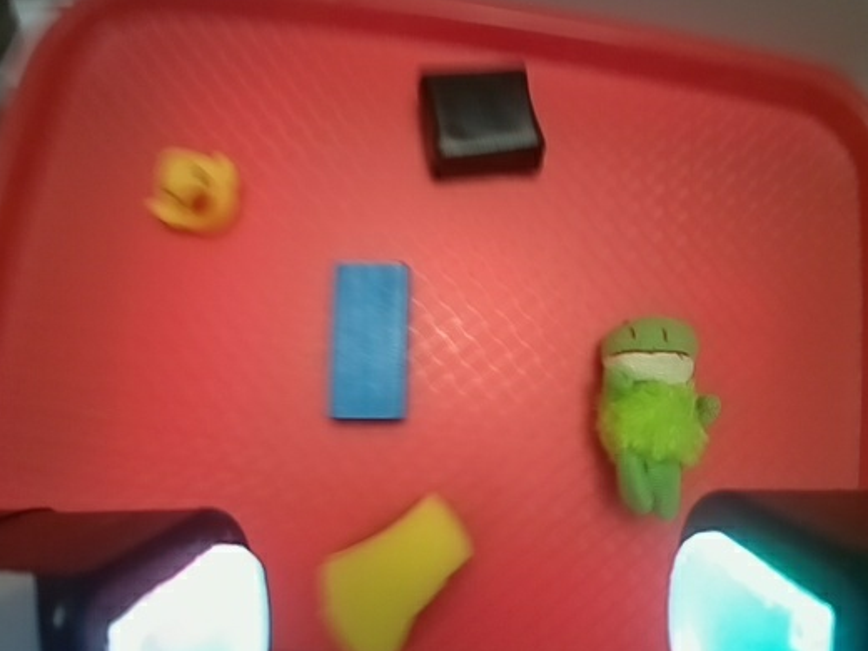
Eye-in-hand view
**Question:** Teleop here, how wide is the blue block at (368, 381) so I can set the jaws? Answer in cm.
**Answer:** It measures about 2.9 cm.

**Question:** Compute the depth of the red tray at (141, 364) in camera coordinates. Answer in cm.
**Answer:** I'd say 22.4 cm.

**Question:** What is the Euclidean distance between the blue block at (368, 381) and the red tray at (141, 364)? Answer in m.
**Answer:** Best guess: 0.096 m.

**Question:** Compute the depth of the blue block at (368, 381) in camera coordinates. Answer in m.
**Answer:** It's roughly 0.218 m from the lens.

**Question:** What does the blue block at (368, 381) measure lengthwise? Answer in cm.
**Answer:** Best guess, 6.2 cm.

